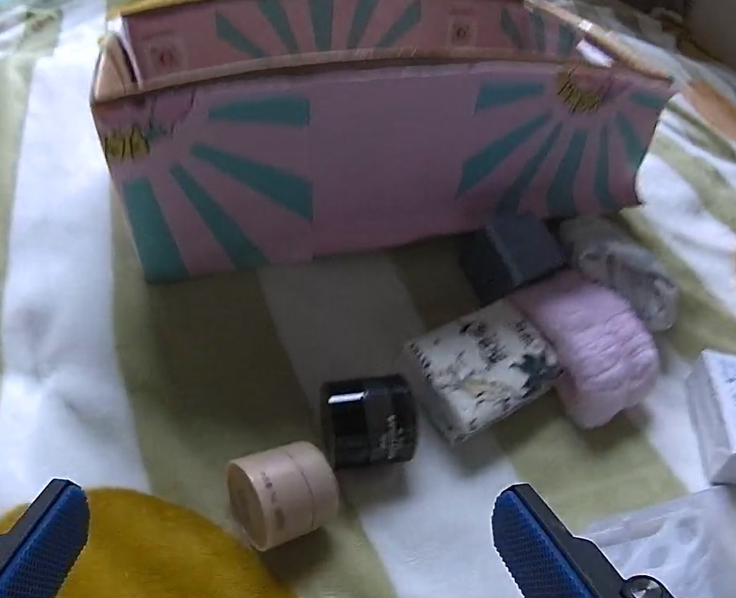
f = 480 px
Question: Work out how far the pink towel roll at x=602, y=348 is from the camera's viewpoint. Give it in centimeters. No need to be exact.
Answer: Approximately 20cm

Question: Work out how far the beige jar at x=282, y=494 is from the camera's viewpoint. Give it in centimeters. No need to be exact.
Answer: Approximately 14cm

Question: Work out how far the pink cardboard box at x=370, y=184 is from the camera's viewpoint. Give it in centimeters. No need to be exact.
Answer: Approximately 22cm

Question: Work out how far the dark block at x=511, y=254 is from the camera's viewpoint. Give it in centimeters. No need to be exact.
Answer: Approximately 23cm

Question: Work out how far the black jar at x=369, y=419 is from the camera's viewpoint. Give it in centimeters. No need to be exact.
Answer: Approximately 17cm

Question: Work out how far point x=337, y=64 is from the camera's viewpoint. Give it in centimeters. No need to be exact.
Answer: Approximately 17cm

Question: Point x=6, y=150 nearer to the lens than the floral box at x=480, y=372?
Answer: No

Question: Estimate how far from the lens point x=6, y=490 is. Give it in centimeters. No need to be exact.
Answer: Approximately 14cm

